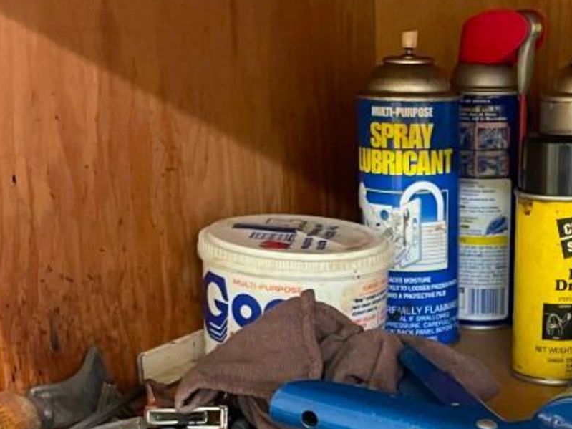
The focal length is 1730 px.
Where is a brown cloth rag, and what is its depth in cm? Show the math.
Position in the image: (312, 359)
Edges: (183, 379), (485, 367)
Size in pixels = sqrt((485 - 183)^2 + (379 - 367)^2) = 302 px
Physical size: about 16.7 cm
Depth = focal length * physical size / size in pixels = 1730 * 16.7 / 302 = 95.7 cm
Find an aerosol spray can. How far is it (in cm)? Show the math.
Position in the image: (491, 155)
Edges: (480, 325), (499, 8)
Size in pixels = sqrt((499 - 480)^2 + (325 - 8)^2) = 318 px
Physical size: about 21.2 cm
Depth = focal length * physical size / size in pixels = 1730 * 21.2 / 318 = 115.3 cm
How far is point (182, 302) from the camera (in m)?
1.092
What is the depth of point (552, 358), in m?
1.079
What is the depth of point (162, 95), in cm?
104.7
